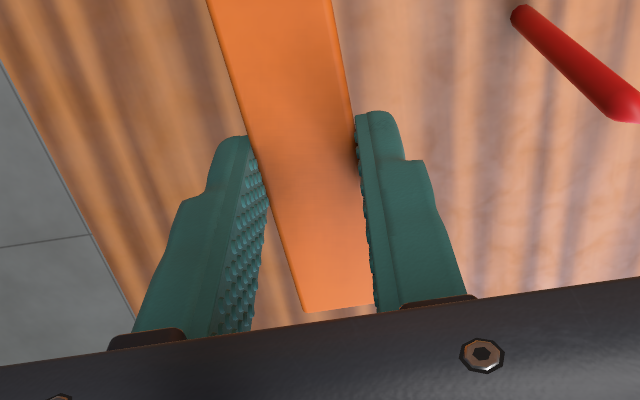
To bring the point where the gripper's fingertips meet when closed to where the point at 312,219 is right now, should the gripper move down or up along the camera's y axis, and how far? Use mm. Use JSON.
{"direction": "down", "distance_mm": 18}

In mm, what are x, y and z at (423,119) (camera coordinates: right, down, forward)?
(76, -59, 392)

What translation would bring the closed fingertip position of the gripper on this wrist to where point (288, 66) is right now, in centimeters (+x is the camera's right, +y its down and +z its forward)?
(-0.5, -1.9, -2.4)

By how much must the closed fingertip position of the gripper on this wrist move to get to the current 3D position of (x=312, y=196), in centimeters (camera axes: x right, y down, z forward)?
(0.1, 1.2, -0.3)

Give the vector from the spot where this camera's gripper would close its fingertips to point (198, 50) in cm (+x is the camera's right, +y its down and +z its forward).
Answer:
(-8.0, -8.8, 21.1)

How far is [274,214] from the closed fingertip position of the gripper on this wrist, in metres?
0.020

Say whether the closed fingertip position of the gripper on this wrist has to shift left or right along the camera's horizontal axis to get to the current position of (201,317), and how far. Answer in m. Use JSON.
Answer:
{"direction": "left", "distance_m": 0.017}

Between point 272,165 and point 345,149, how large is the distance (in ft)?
0.066

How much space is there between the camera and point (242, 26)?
12.3cm

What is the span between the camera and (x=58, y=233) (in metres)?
1.393

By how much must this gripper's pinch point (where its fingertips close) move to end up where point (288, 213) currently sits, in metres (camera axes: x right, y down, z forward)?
(-0.006, 0.017, 0.001)

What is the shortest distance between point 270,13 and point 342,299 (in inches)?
3.60

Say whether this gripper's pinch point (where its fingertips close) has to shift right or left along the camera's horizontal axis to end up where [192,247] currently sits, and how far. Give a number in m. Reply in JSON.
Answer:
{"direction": "left", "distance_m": 0.023}

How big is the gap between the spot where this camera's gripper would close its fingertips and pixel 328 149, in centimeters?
1.2

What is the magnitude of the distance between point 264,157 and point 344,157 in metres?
0.021

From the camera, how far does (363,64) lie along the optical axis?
14.51 inches

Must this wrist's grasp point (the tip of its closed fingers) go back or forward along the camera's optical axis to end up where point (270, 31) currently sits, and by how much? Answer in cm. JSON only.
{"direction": "back", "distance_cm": 2.8}

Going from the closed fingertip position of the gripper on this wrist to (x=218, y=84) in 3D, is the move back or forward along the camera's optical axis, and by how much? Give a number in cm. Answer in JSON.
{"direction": "forward", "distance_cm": 22.4}

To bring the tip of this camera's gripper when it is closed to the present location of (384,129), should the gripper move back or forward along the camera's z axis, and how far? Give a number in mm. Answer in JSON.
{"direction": "back", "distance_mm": 19}

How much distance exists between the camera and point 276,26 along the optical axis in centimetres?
12.3
